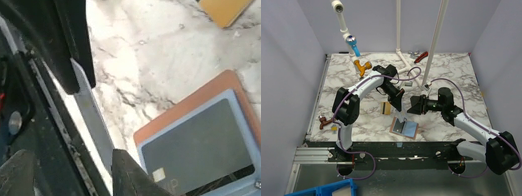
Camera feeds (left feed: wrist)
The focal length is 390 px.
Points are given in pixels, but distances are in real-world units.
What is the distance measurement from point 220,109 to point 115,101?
12.3 cm

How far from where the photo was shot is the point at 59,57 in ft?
0.509

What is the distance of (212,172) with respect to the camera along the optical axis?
0.271m

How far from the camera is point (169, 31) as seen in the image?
338mm

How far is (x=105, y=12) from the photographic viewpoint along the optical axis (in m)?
0.405

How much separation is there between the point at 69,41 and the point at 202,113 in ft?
0.506

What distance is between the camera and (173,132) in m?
0.300

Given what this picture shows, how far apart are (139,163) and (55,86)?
0.165m

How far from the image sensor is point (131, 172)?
11.3cm

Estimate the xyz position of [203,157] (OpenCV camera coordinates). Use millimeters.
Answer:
(50, 41, 278)

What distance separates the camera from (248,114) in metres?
0.269

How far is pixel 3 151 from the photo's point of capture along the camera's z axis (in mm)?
503

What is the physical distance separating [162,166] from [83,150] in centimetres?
12.8

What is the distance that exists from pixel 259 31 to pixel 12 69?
0.341 metres

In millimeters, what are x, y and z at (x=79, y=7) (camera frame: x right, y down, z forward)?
(-19, -33, 145)

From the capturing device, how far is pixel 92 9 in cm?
42.1

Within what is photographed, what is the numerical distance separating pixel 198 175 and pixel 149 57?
0.119 metres

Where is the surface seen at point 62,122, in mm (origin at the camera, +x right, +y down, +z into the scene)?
(-76, 28, 434)
